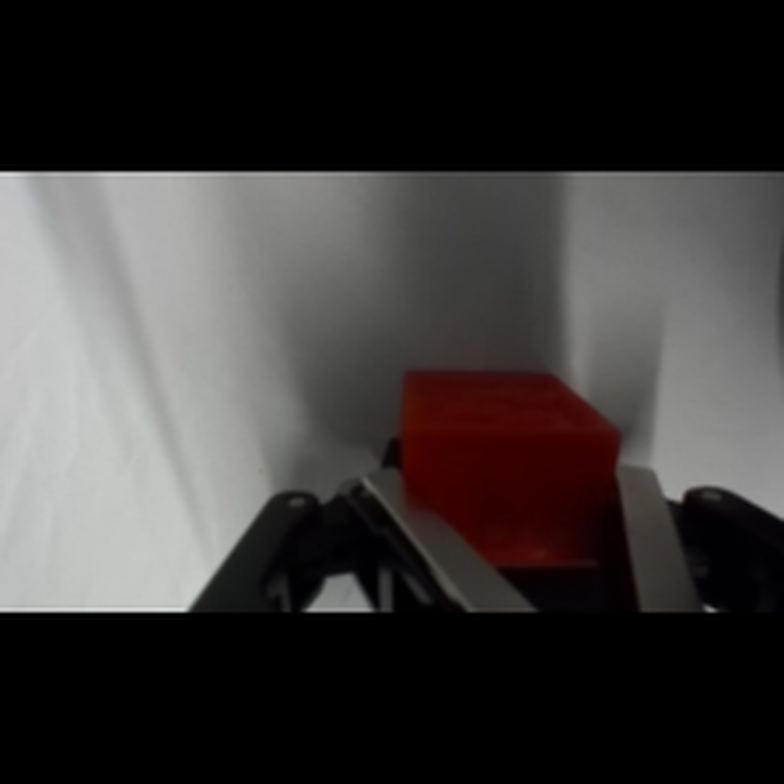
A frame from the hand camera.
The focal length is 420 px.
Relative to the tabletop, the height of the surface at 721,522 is 5.9 cm.
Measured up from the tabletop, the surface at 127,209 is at 0.0 cm.
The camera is 14.5 cm above the tabletop.
